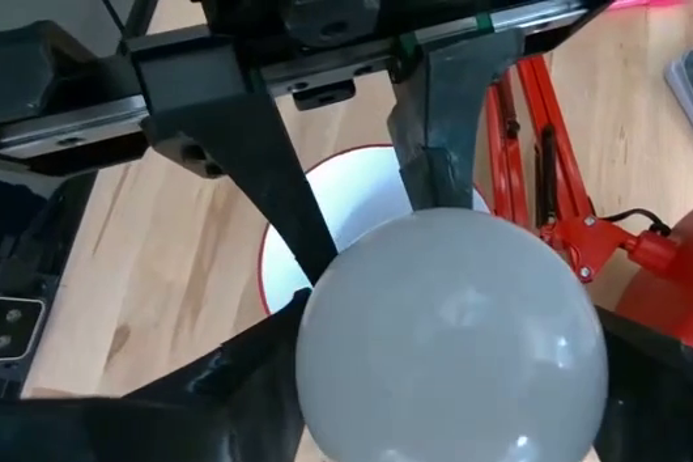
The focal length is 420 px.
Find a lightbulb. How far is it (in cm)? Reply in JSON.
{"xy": [451, 359], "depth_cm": 6.7}
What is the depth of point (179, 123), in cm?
9.1
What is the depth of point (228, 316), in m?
0.327
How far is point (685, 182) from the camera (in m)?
0.368
